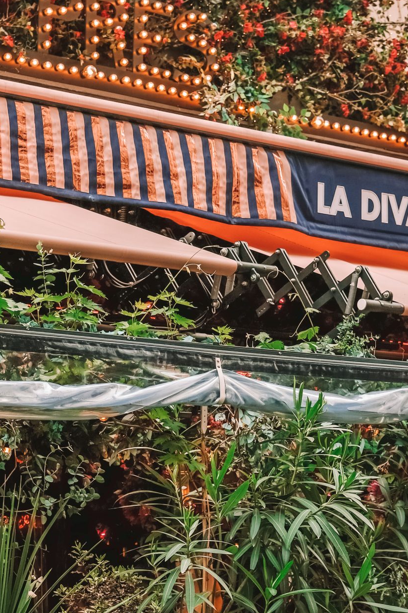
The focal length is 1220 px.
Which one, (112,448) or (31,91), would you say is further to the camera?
(31,91)

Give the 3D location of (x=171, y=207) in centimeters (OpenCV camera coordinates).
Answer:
(-20, -60, 749)

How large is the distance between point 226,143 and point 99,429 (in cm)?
367

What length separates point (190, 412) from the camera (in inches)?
187

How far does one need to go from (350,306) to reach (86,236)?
1.55 metres

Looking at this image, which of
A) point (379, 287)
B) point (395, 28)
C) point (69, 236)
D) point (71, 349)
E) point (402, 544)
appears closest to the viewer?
point (71, 349)

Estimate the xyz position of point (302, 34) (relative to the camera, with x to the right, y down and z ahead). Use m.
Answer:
(0.74, -2.03, 9.49)

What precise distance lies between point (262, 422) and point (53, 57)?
431 cm

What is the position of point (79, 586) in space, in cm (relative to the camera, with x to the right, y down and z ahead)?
(-44, 99, 423)

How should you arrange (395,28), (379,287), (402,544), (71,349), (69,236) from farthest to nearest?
(395,28)
(379,287)
(69,236)
(402,544)
(71,349)

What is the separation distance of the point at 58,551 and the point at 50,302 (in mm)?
1484

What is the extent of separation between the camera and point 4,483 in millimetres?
4168

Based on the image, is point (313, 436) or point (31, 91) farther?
point (31, 91)

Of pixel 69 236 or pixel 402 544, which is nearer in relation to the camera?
pixel 402 544

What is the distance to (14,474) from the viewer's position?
463cm

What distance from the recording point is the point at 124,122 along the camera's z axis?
7.42m

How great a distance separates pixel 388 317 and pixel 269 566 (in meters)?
4.85

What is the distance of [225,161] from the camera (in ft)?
25.7

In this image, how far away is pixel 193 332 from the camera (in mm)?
7952

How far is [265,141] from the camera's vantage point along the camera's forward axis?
319 inches

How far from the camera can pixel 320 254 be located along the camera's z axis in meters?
7.66

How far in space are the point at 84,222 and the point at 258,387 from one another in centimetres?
253

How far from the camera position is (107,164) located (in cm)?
727
